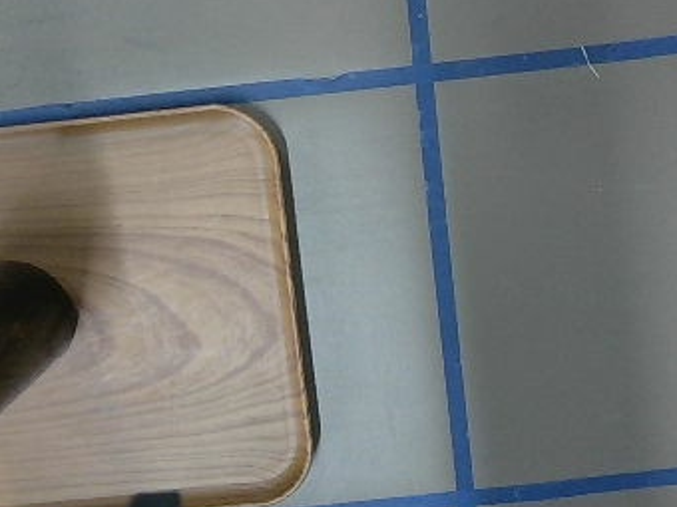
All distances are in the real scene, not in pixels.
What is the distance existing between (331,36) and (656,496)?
12.25 inches

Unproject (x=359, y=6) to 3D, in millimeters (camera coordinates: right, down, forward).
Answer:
(11, -129, 475)

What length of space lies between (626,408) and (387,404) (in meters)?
0.13

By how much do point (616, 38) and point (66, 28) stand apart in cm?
28.9

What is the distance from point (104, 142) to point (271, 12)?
0.370ft

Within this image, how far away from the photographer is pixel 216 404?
52.1 cm

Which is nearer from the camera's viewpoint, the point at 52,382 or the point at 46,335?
the point at 46,335

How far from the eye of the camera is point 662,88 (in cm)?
47.5

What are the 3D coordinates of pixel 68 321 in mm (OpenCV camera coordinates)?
(-144, 36, 507)

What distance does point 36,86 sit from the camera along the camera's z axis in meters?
0.49

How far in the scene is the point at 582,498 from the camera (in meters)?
0.52

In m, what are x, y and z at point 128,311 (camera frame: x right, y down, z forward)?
(-0.114, 0.031, 0.514)

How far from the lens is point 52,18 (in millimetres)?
486

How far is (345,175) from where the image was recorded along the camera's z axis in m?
0.49

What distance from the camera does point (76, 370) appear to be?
52.3cm

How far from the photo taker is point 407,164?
490 mm

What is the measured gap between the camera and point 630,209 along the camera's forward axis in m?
0.49

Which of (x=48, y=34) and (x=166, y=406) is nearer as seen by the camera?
(x=48, y=34)

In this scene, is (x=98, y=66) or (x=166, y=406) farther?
(x=166, y=406)

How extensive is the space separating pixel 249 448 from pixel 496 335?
15.0cm

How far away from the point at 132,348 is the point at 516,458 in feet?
0.72
